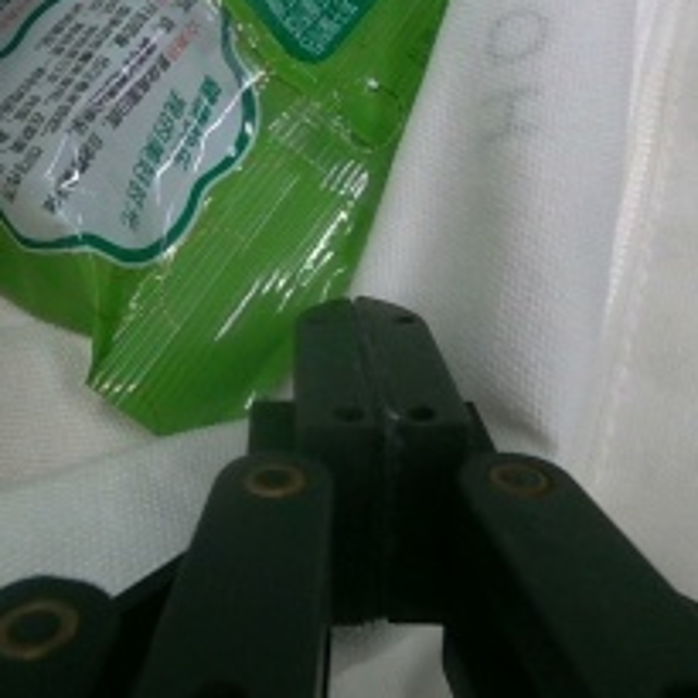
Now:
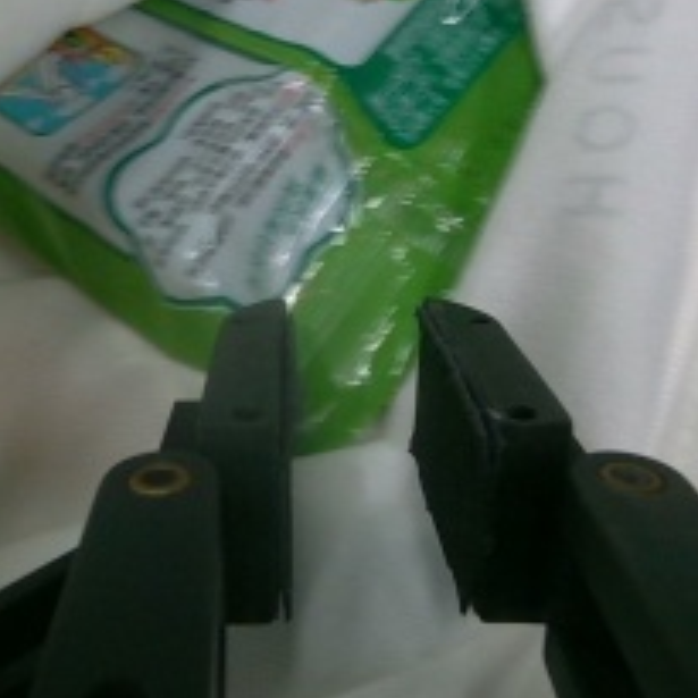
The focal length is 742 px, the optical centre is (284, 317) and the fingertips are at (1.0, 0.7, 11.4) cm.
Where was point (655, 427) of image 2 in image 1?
[592, 367]
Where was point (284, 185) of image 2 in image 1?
[164, 100]
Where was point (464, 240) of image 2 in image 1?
[378, 172]
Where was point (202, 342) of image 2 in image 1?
[69, 293]
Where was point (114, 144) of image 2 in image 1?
out of view
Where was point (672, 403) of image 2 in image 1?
[610, 338]
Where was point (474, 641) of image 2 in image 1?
[409, 640]
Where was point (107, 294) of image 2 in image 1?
out of view
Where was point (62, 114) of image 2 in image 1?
out of view
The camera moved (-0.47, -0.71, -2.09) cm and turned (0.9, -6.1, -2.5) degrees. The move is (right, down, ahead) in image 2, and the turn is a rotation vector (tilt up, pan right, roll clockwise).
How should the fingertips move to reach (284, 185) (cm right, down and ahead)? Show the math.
Match in image 1: (164, 100)
Lens distortion: small
With the camera's turn undone = (164, 100) rotated by (-0.9, 6.1, 2.5) degrees = (253, 112)
Shift in y = 112 - 185 = -73 px
Pixels from centre = 112 - 317 = -205 px
Depth = (focal length × move down - pixels from centre × move ahead) / shift = (742 × (-0.71) - (-205) × (-2.09)) / (-73) = (-526.82 - 428.45) / (-73) = -955.27 / (-73) = 13.1 cm
Right of the camera = (x - centre x) × depth / focal length = (284 - 284) × 13.1 / 742 = 0.0 cm
Down from the camera = (y - centre y) × depth / focal length = (185 - 317) × 13.1 / 742 = -2.3 cm
From the fingertips = (right, down, depth) - fingertips = (0.0, -2.3, 13.1) - (1.0, 0.7, 11.4) = (-1.0, -3.0, 1.7) cm
Would the fingertips close on that exact spot? no
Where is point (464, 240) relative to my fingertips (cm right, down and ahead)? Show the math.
Match in image 1: (378, 172)
Lens distortion: small
With the camera's turn undone = (378, 172) rotated by (-0.9, 6.1, 2.5) degrees = (465, 187)
Shift in y = 187 - 240 = -53 px
Pixels from centre = 187 - 317 = -130 px
Depth = (focal length × move down - pixels from centre × move ahead) / shift = (742 × (-0.71) - (-130) × (-2.09)) / (-53) = (-526.82 - 271.7) / (-53) = -798.52 / (-53) = 15.1 cm
Right of the camera = (x - centre x) × depth / focal length = (464 - 284) × 15.1 / 742 = 3.7 cm
Down from the camera = (y - centre y) × depth / focal length = (240 - 317) × 15.1 / 742 = -1.6 cm
From the fingertips = (right, down, depth) - fingertips = (3.7, -1.6, 15.1) - (1.0, 0.7, 11.4) = (2.7, -2.3, 3.7) cm
Would the fingertips close on that exact spot? no
